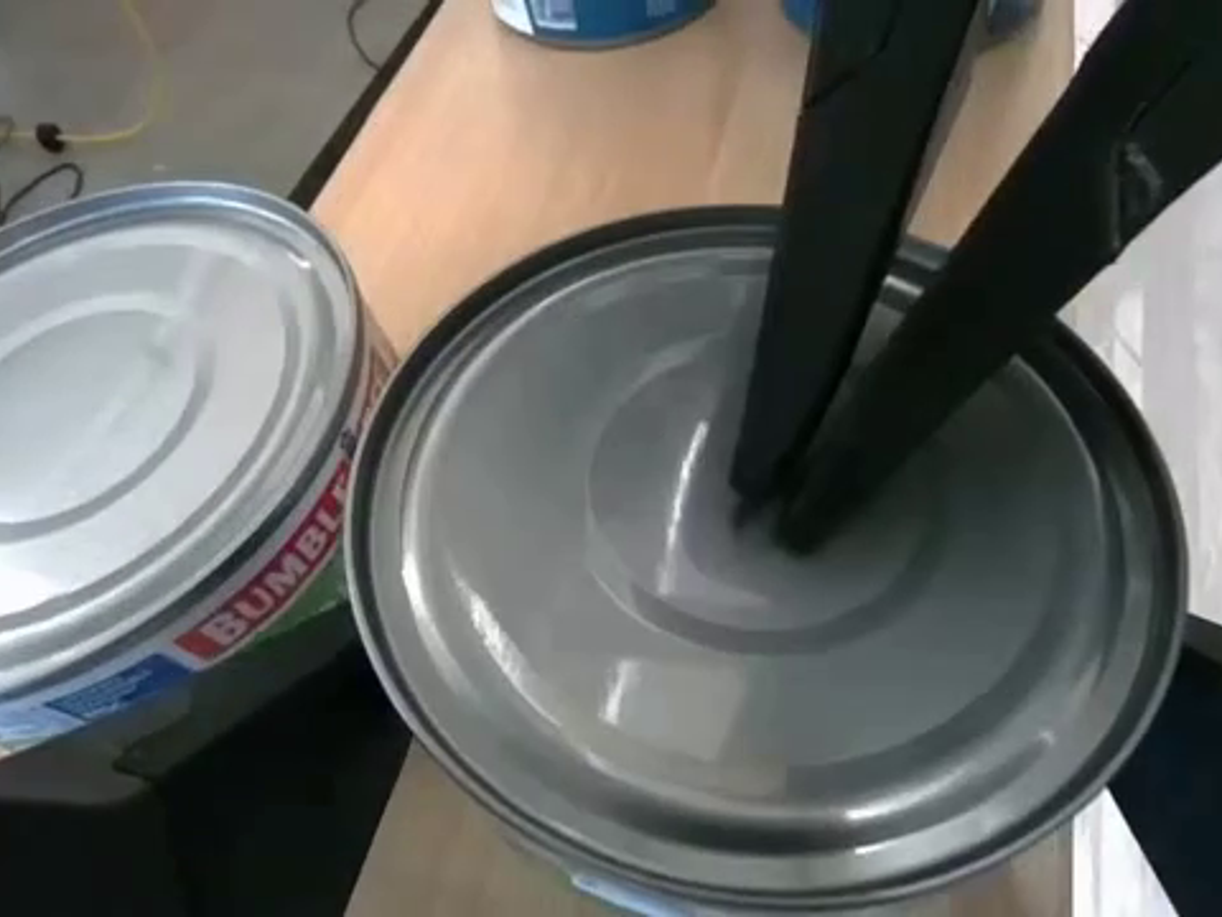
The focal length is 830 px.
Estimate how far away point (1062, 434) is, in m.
0.092
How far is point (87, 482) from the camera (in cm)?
10.1
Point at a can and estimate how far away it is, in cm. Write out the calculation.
Position in the image: (767, 729)
Edges: (369, 423), (1138, 736)
Span in the image = sqrt((1138 - 369)**2 + (736 - 423)**2) = 830 px
Real span ~ 8.4 cm
Depth = focal length * real span / span in the image = 830 * 8.4 / 830 = 8.4 cm
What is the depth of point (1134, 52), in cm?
6.6
